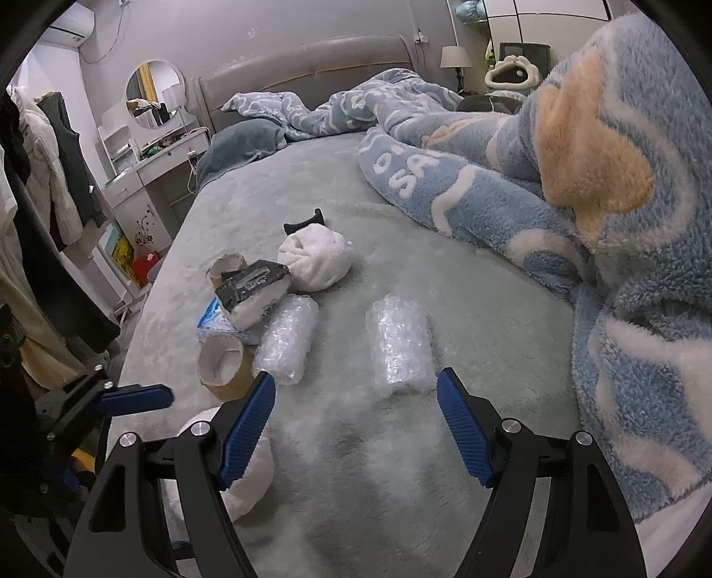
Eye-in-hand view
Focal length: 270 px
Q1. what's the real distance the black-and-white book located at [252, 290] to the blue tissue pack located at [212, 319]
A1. Roughly 7.2 centimetres in a straight line.

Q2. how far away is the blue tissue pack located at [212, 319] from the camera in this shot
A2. Roughly 21.8 centimetres from the viewpoint.

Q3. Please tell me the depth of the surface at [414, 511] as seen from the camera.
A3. About 10.0 centimetres from the camera.

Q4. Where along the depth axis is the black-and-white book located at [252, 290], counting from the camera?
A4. I'd say 17.9 centimetres.

